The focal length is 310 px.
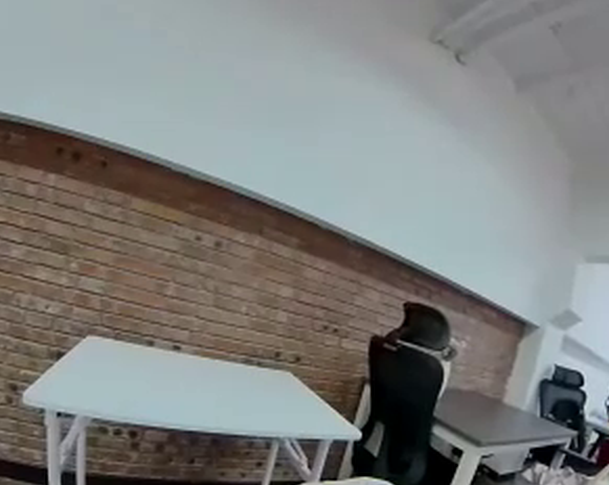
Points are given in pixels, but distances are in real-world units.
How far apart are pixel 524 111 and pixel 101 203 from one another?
113.17 inches

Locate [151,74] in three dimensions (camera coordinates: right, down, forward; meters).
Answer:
(-0.592, -0.672, 1.194)

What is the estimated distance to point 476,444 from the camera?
883 mm

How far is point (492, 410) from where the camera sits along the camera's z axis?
4.768 feet

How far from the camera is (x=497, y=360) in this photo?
215.8 cm

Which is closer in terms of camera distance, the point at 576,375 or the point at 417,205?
the point at 417,205

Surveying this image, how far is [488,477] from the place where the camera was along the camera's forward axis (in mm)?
1973

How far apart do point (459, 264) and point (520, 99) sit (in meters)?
1.587

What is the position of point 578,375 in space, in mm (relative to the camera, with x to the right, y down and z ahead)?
(2484, 1072, 2043)

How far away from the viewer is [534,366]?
6.985ft

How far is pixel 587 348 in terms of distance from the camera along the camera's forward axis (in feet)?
9.048

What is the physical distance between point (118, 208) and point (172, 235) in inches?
9.62

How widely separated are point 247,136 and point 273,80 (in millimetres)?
295

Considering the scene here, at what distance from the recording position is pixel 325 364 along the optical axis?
1.538 m

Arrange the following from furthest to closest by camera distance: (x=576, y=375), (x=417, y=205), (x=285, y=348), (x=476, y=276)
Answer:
(x=576, y=375) > (x=476, y=276) > (x=417, y=205) > (x=285, y=348)

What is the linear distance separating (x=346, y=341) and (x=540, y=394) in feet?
6.760

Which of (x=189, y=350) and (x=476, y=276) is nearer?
(x=189, y=350)

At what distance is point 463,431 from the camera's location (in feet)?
3.155

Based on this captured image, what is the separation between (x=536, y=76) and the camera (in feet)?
6.647

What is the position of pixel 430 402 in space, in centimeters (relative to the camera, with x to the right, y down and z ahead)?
(48.5, 60.9, 104.8)

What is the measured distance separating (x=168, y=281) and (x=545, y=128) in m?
3.092

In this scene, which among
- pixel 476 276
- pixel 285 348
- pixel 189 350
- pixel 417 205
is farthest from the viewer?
pixel 476 276

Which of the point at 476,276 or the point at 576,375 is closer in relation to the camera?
the point at 476,276
